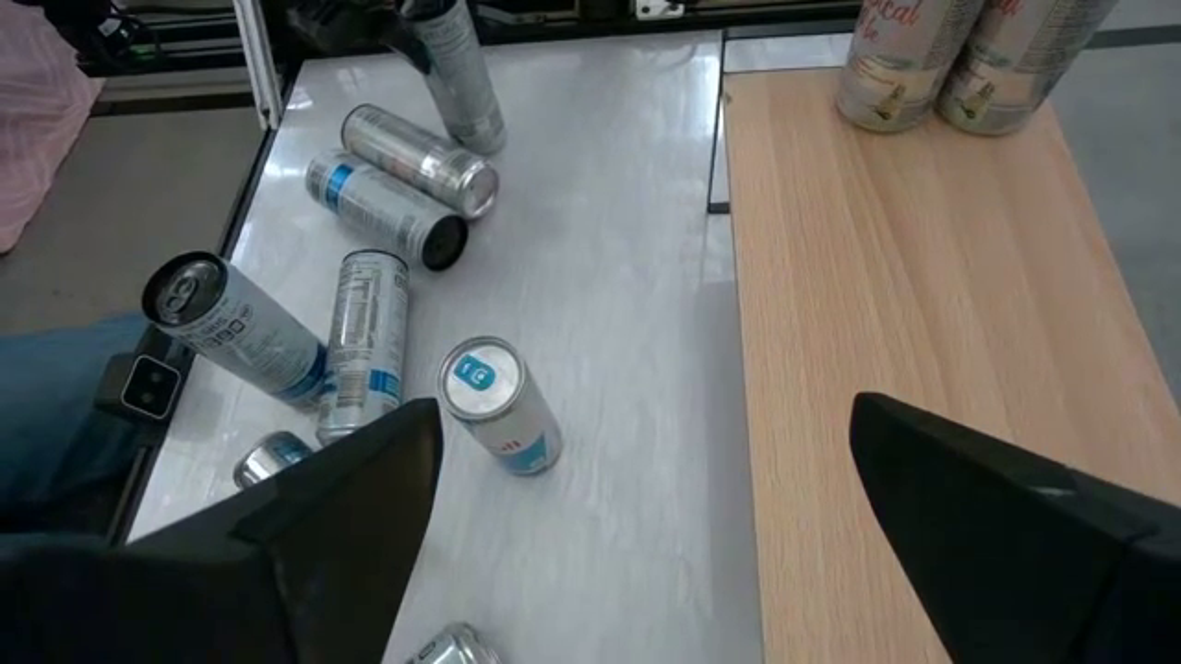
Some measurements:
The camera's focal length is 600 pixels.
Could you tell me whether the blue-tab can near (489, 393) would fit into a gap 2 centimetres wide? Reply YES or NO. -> NO
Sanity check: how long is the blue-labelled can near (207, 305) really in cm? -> About 13.2 centimetres.
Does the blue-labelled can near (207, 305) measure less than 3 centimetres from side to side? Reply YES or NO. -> NO
